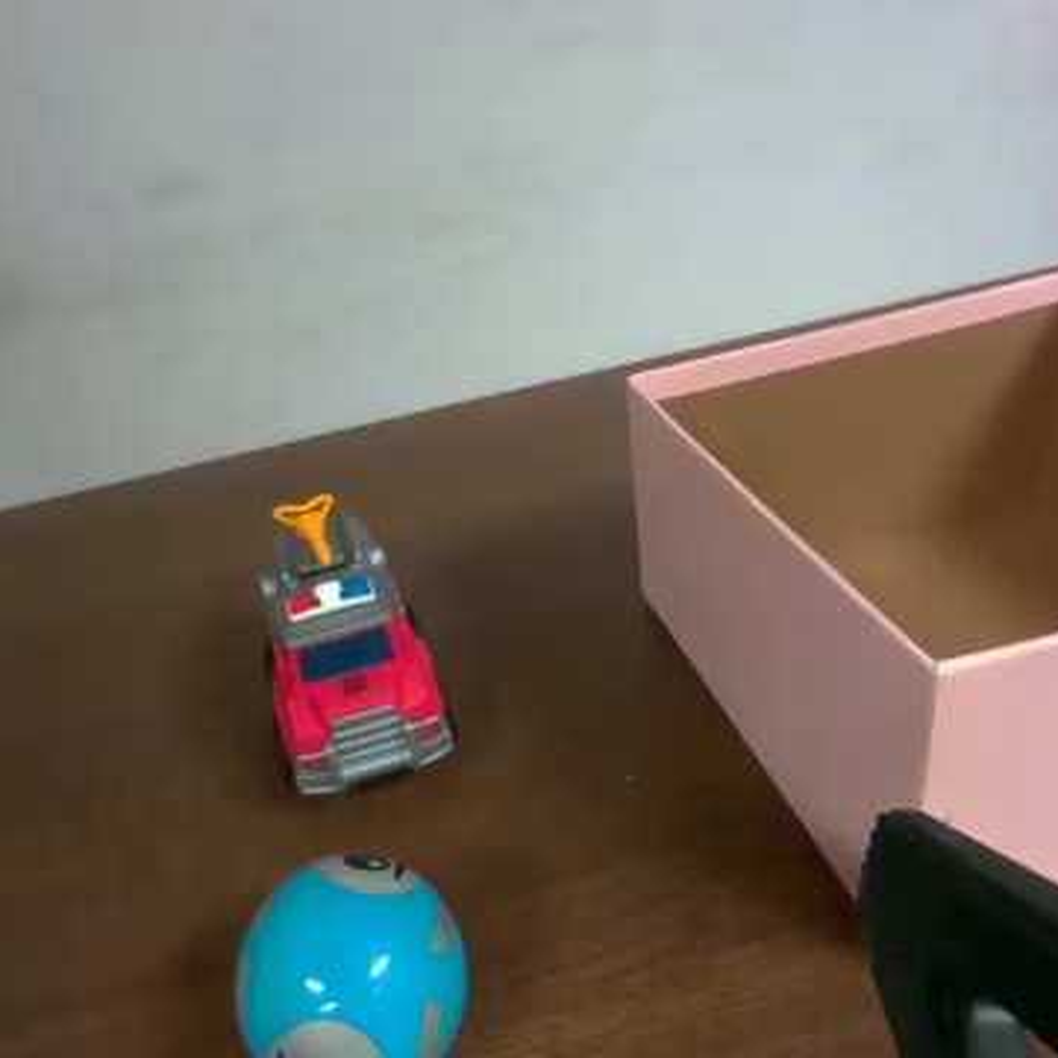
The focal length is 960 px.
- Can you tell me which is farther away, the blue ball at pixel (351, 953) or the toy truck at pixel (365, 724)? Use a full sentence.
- Measured from the camera, the farther of the blue ball at pixel (351, 953) and the toy truck at pixel (365, 724) is the toy truck.
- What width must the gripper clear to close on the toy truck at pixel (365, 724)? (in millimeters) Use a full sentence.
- The toy truck at pixel (365, 724) has a width of 56 mm.
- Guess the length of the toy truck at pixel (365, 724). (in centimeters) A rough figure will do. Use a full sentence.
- The physical length of the toy truck at pixel (365, 724) comes to roughly 11 cm.
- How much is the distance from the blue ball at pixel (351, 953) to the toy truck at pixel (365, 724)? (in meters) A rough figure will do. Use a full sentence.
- The straight-line distance between the blue ball at pixel (351, 953) and the toy truck at pixel (365, 724) is 0.11 m.
